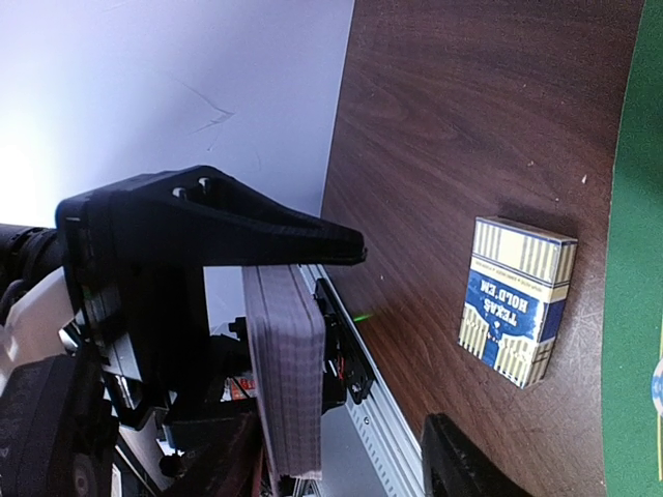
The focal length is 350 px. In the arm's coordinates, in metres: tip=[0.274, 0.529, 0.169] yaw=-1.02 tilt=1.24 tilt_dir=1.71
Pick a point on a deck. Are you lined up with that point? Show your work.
Deck: pixel (286, 373)
Spot straight below the gripper: (342, 434)
Offset right in the picture ~ 0.008 m, after correcting for the viewing angle (in raw pixels, the point is left of the landing spot)
Offset up in the picture ~ 0.025 m
Picture right, in the arm's axes = (cos(yaw), sin(yaw)) = (cos(-1.02), sin(-1.02)) = (0.523, -0.852)
Picture up, in the arm's axes = (-sin(yaw), cos(yaw)) = (0.852, 0.523)
Move = offset right * picture right + offset up * picture up = 0.008 * (0.523, -0.852) + 0.025 * (0.852, 0.523) = (0.025, 0.006) m
Goal = tip + move = (0.274, 0.529) + (0.025, 0.006) = (0.299, 0.535) m
Distance to move = sqrt(0.025**2 + 0.006**2) = 0.026 m
Lined up (within 0.02 m)? 0.026 >= 0.02, so no
